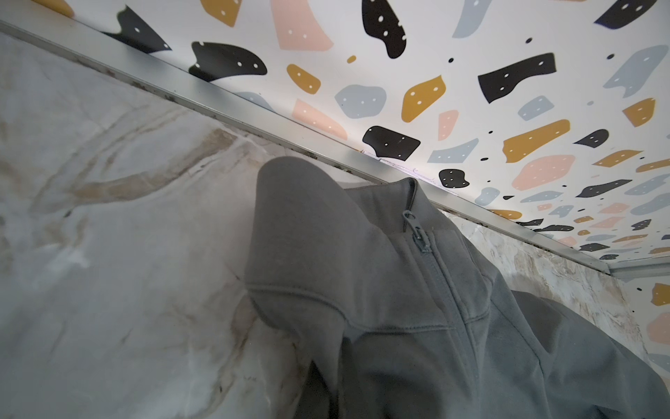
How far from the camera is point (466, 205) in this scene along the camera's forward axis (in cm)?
29.5

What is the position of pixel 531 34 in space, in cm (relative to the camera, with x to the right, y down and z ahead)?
(12.7, -11.0, 14.8)

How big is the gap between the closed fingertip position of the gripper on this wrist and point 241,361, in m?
0.05

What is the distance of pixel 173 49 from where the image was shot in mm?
156

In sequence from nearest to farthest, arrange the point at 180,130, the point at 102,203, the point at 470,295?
the point at 102,203 < the point at 180,130 < the point at 470,295

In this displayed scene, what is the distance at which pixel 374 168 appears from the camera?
225 millimetres

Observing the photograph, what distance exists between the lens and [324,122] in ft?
0.68

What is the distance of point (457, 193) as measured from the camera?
0.30m

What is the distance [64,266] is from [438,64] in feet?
0.77

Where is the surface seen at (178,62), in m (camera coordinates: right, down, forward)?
(-0.105, -0.102, 0.162)

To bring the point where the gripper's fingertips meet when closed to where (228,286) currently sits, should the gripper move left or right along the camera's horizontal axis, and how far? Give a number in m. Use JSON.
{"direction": "left", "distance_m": 0.054}

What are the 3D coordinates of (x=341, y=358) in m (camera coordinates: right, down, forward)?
(0.004, 0.044, 0.079)

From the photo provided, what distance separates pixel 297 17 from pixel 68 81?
0.410 feet

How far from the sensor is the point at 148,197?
0.12m

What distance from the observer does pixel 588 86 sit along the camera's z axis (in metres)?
0.18

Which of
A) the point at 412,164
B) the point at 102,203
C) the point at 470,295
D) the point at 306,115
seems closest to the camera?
the point at 102,203

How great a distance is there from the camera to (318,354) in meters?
0.08

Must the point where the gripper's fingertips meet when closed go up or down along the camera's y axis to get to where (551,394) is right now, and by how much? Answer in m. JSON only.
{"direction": "down", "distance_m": 0.078}

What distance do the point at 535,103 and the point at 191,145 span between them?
0.26 meters

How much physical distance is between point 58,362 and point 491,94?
289 mm

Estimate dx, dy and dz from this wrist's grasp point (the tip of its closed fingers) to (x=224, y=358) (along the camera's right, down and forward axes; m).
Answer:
(-0.051, 0.013, 0.022)

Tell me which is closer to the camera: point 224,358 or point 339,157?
point 224,358

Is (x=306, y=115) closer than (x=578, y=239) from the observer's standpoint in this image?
Yes

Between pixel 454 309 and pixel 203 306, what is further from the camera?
pixel 454 309

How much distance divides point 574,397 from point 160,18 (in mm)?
401

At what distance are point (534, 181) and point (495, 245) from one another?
0.09 meters

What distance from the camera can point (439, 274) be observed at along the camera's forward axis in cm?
15.7
